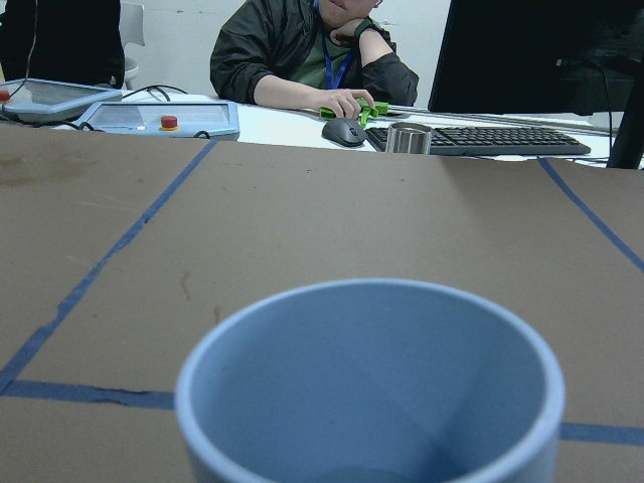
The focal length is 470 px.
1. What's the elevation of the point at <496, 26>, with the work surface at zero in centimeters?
roughly 14.5 cm
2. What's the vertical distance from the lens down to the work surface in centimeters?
roughly 18.2 cm
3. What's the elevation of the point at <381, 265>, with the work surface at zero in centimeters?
roughly 0.0 cm
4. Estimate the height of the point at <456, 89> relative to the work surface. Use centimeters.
roughly 6.7 cm
